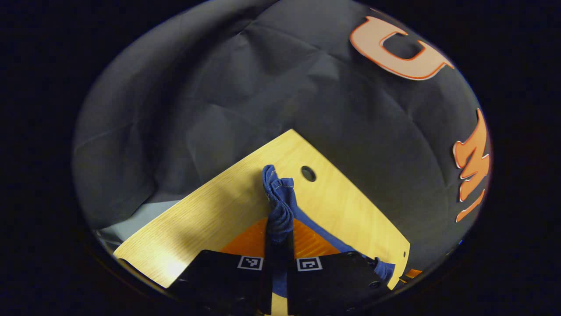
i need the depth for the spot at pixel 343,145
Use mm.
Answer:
About 399 millimetres.
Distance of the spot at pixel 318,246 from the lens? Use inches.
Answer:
Looks like 3.2 inches.
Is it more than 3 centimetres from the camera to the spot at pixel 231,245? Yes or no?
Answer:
yes
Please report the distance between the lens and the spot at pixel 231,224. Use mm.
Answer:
Its depth is about 165 millimetres.
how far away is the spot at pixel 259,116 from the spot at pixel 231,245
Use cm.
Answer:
~44.9 centimetres
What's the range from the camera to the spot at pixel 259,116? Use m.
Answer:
About 0.456 metres from the camera.
